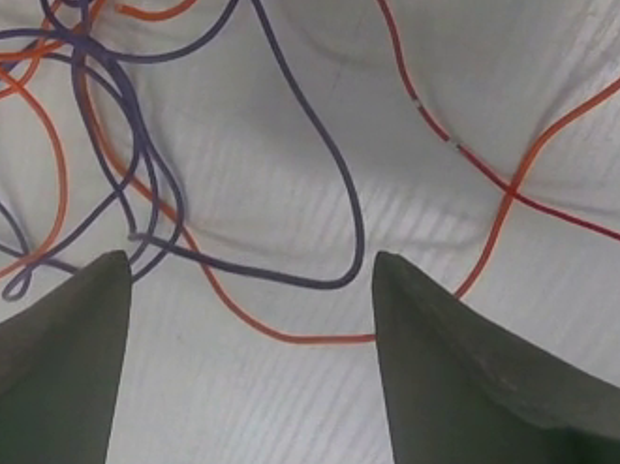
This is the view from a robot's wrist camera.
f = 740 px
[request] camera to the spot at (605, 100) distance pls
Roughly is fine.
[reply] 172 mm.
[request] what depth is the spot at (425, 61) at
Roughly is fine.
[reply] Close to 177 mm.
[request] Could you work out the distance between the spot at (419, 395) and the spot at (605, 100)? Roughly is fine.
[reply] Looks like 97 mm.
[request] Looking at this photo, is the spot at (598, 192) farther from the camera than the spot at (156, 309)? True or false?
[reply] false
